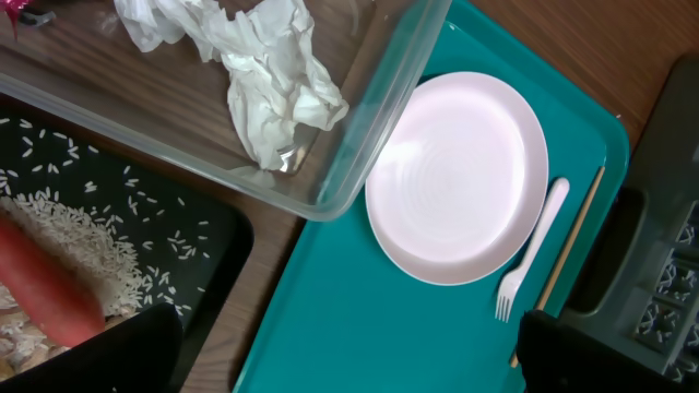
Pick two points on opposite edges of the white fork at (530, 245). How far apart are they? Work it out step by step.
Real span ≈ 16.1 cm
Edge pixels: (497, 318), (562, 178)
Apparent span = √((562 − 497)² + (318 − 178)²) = 154 px
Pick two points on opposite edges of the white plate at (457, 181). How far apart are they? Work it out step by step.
Real span ≈ 18.7 cm
Edge pixels: (411, 274), (512, 88)
Apparent span = √((512 − 411)² + (274 − 88)²) = 212 px
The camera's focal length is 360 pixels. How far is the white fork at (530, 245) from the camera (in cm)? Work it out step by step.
Distance = focal length × real span ÷ apparent span = 360 × 16.1 ÷ 154 = 37.6 cm
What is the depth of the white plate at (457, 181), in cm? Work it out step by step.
Distance = focal length × real span ÷ apparent span = 360 × 18.7 ÷ 212 = 31.8 cm
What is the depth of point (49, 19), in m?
0.207
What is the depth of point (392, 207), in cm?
31.1
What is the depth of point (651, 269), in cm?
35.4
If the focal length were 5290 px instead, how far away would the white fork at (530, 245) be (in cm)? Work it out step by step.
Distance = focal length × real span ÷ apparent span = 5290 × 16.1 ÷ 154 = 553.0 cm
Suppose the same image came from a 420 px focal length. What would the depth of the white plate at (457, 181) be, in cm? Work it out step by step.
Distance = focal length × real span ÷ apparent span = 420 × 18.7 ÷ 212 = 37.0 cm
